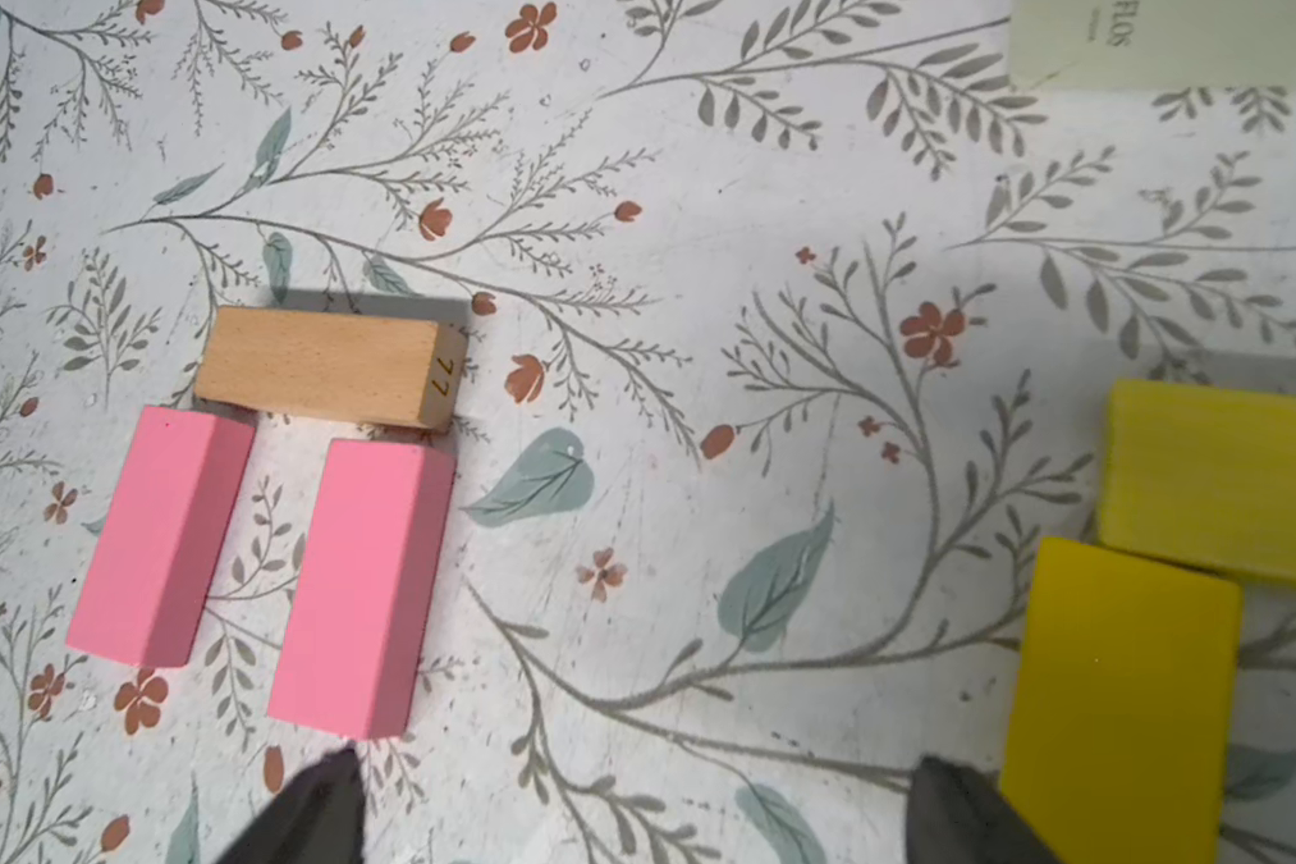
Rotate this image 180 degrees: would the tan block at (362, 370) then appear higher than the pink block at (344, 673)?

no

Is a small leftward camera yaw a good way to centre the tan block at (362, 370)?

yes

